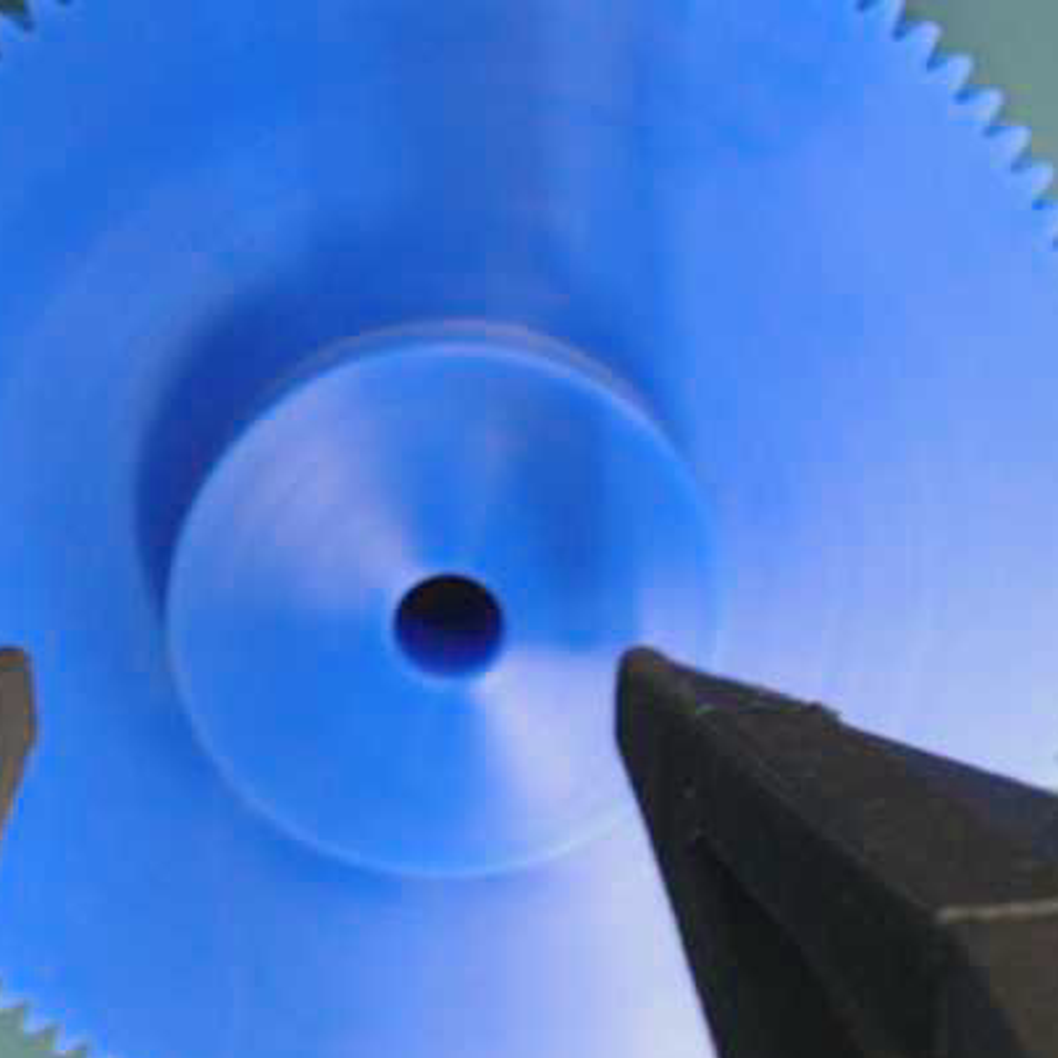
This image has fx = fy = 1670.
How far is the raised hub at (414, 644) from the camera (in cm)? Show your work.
Actual span: about 6.3 cm
Endpoints: (320, 848), (553, 346)
Span in pixels = sqrt((553 - 320)^2 + (848 - 346)^2) = 553 px
Distance from the camera = focal length * actual span / span in pixels = 1670 * 6.3 / 553 = 19.0 cm
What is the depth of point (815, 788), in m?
0.117
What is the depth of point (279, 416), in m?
0.177
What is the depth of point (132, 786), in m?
0.200
